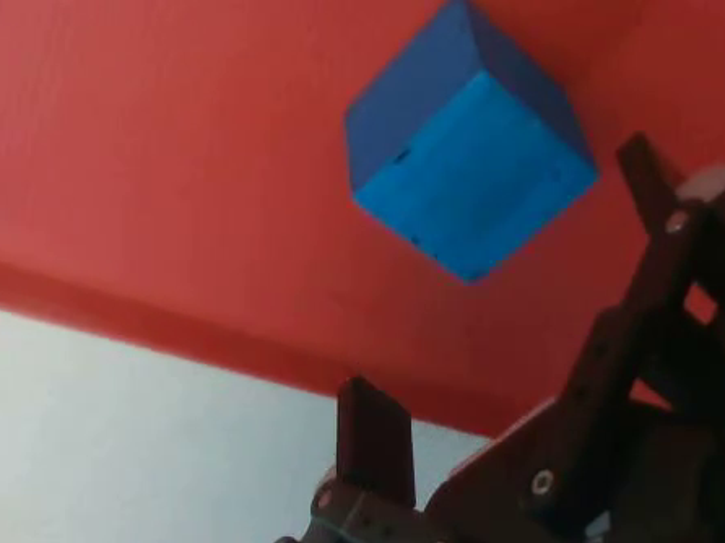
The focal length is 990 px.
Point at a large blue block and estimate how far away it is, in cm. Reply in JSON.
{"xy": [468, 155], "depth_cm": 26.2}
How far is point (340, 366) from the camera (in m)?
0.38
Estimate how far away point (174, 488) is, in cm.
43.2
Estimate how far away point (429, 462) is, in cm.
43.0
